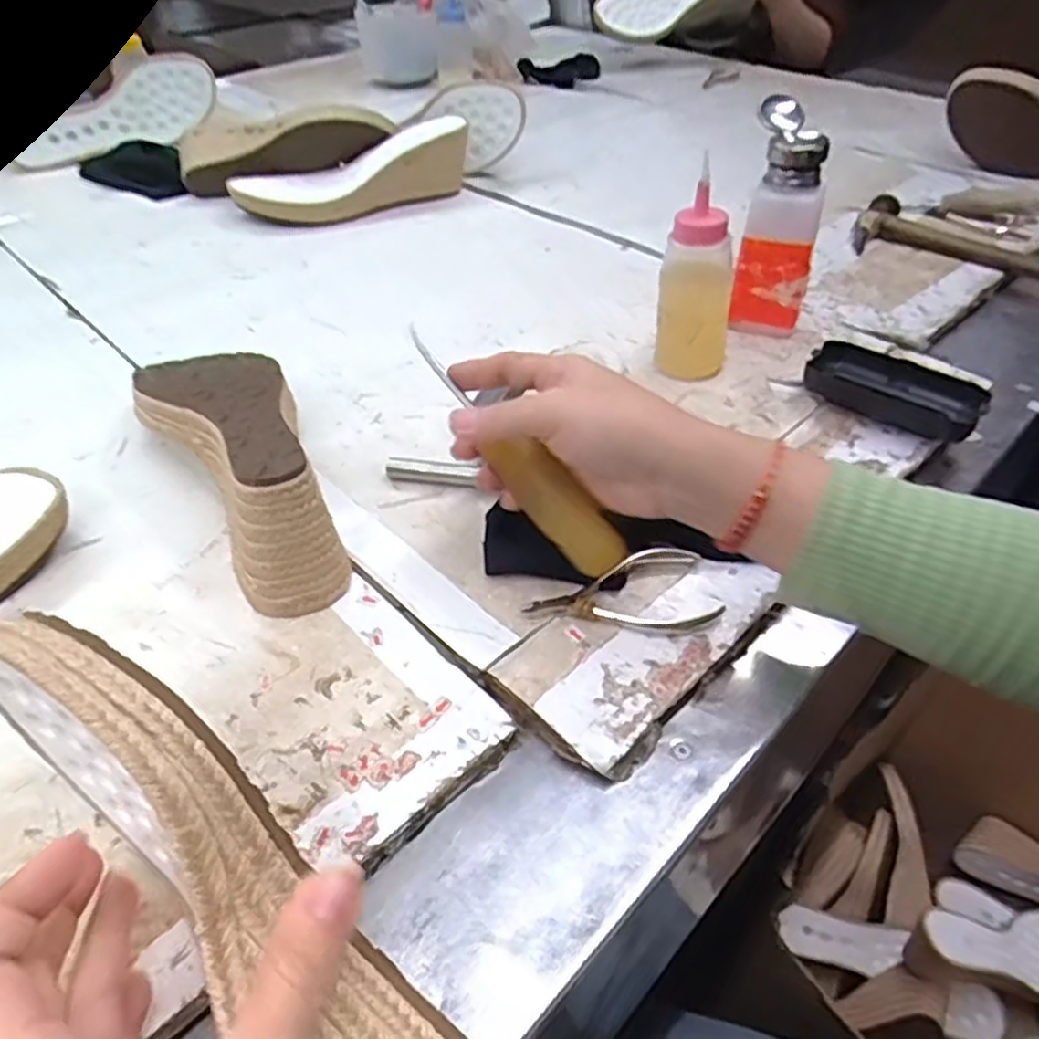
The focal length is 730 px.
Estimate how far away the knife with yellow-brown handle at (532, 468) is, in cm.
37.4
